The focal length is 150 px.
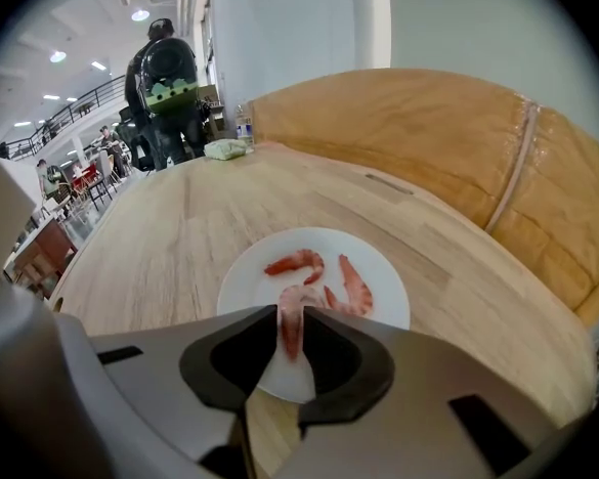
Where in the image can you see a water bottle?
(242, 128)

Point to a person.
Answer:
(167, 87)

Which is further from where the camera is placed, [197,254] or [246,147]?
[246,147]

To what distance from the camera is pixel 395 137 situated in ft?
0.970

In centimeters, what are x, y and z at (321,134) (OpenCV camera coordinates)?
(7.9, -37.5, 48.6)

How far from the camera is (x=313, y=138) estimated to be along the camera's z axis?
1.714ft

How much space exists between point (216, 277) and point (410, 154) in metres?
0.438

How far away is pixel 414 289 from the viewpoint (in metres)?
0.127

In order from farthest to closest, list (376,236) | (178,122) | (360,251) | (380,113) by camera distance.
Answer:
(178,122), (380,113), (376,236), (360,251)

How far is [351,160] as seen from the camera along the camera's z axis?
434mm

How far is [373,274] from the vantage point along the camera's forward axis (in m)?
0.137

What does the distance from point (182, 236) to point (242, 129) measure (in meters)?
0.528

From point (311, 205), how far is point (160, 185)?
483 millimetres

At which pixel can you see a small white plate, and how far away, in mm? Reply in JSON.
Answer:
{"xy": [386, 281], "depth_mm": 130}

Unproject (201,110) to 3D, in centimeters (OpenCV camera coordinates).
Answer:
(-70.7, -93.2, 79.0)

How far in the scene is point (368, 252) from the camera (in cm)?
15.3

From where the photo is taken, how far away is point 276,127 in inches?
26.76

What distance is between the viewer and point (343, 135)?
41.4 cm

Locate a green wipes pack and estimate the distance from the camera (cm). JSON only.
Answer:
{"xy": [224, 150], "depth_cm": 47.8}

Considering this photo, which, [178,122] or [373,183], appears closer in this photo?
[373,183]

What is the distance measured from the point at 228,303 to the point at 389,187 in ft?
1.123
